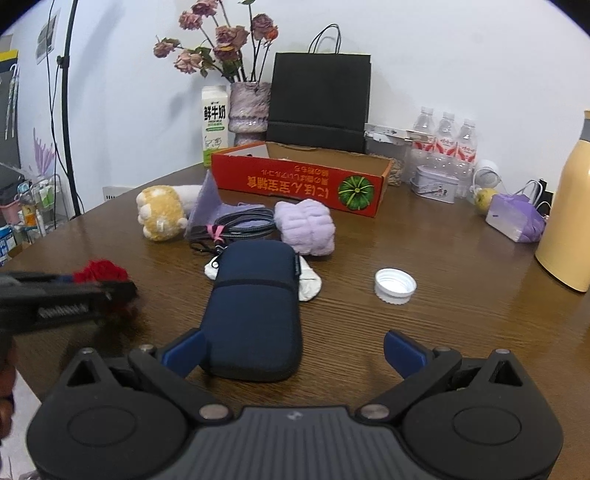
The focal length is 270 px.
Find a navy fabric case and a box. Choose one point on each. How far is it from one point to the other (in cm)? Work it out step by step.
Navy fabric case: pixel (250, 325), depth ≈ 17.7 cm
Box: pixel (349, 182), depth ≈ 41.3 cm
Difference across the image ≈ 20.6 cm
Depth difference = 41.3 − 17.7 = 23.6 cm
Distance = √(difference across the image² + depth difference²) = √(20.6² + 23.6²) = 31.3 cm
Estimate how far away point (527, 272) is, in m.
0.320
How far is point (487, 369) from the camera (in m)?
0.066
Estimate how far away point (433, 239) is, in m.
0.382
